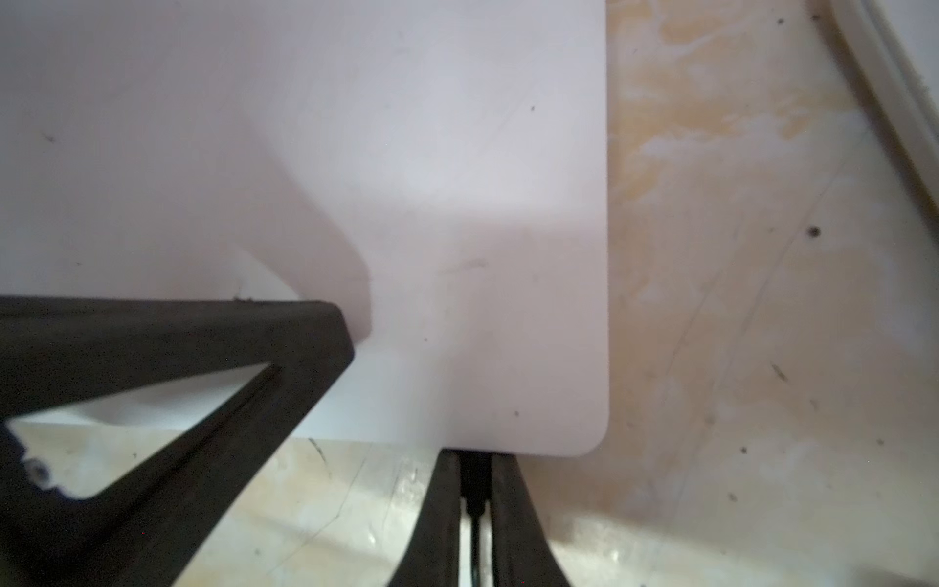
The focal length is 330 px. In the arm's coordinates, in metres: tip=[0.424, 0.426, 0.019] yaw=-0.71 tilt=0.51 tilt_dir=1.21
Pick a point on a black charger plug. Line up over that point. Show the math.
Black charger plug: pixel (475, 480)
Spot straight below the gripper: (474, 476)
Gap right in the image ≈ 0.001 m
Gap up in the image ≈ 0.002 m
Image right, in the arm's axes = (cos(yaw), sin(yaw)) = (cos(-0.71), sin(-0.71)) = (0.758, -0.652)
Image up, in the arm's axes = (-sin(yaw), cos(yaw)) = (0.652, 0.758)
Move = gap right × image right + gap up × image up = 0.001 × (0.758, -0.652) + 0.002 × (0.652, 0.758) = (0.002, 0.001) m
Target = tip + move = (0.424, 0.426) + (0.002, 0.001) = (0.426, 0.427) m
Length of the move = √(0.002² + 0.001²) = 0.002 m
Already lined up (within 0.02 m)? 0.002 < 0.02, so yes
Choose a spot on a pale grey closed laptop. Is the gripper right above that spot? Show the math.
Pale grey closed laptop: pixel (458, 203)
Spot straight below the gripper: (474, 476)
Gap right in the image ≈ -0.002 m
Gap up in the image ≈ 0.070 m
Image right, in the arm's axes = (cos(yaw), sin(yaw)) = (cos(-0.71), sin(-0.71)) = (0.758, -0.652)
Image up, in the arm's axes = (-sin(yaw), cos(yaw)) = (0.652, 0.758)
Move = gap right × image right + gap up × image up = -0.002 × (0.758, -0.652) + 0.070 × (0.652, 0.758) = (0.044, 0.054) m
Target = tip + move = (0.424, 0.426) + (0.044, 0.054) = (0.468, 0.480) m
Length of the move = √(0.044² + 0.054²) = 0.070 m
Lined up (within 0.02 m)? 0.070 ≥ 0.02, so no
